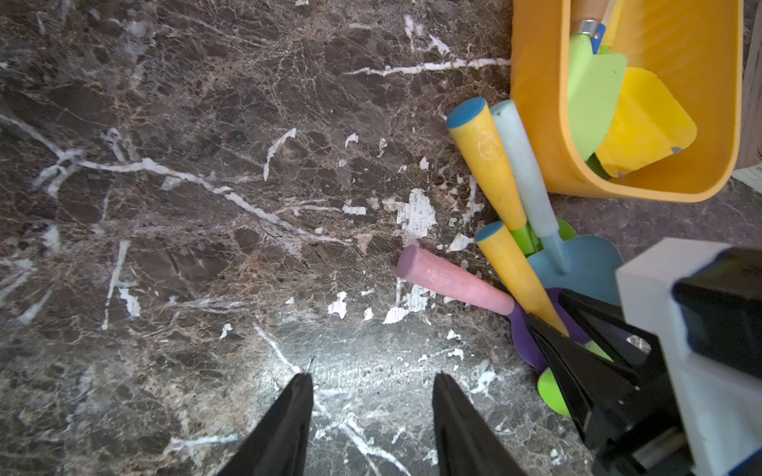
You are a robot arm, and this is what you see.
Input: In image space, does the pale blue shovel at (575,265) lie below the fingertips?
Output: no
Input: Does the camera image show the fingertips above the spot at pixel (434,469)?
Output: yes
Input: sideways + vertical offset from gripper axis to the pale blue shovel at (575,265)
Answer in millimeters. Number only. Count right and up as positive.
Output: (168, -31)
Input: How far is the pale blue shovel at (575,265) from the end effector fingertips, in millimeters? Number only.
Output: 211
